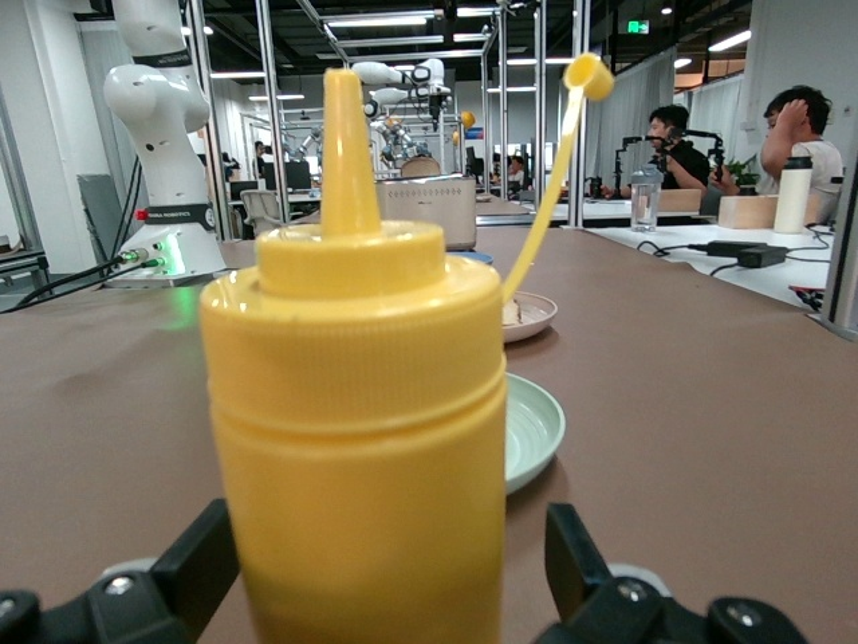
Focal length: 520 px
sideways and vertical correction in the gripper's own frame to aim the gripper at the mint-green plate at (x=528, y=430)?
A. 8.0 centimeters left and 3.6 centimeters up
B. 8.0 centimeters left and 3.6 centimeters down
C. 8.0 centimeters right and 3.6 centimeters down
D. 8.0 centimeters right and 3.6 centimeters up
C.
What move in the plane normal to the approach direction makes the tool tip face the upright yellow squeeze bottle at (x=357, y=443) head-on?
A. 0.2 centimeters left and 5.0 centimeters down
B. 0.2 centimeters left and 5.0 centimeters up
B.
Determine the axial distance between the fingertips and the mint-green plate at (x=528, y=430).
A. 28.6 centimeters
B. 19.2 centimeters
B.
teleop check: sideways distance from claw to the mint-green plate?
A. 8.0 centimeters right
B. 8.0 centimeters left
A.
